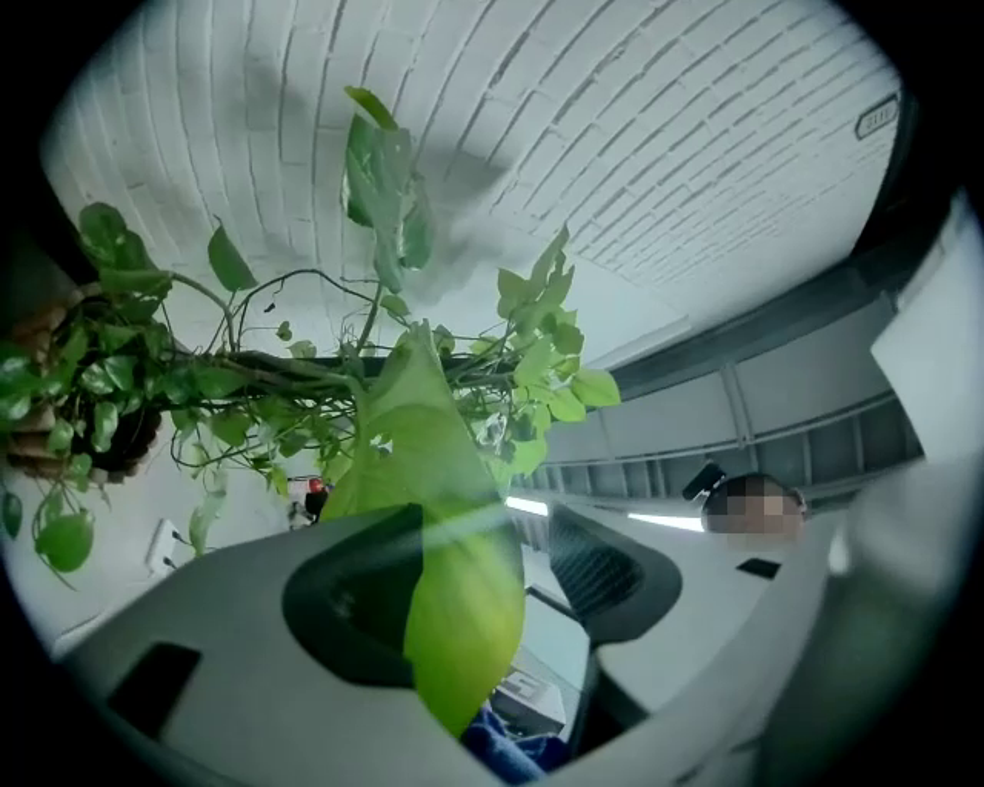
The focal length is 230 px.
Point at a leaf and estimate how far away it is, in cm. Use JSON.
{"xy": [592, 386], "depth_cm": 63.7}
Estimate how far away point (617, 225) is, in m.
0.54
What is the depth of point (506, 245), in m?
0.59
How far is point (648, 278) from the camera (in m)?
0.81
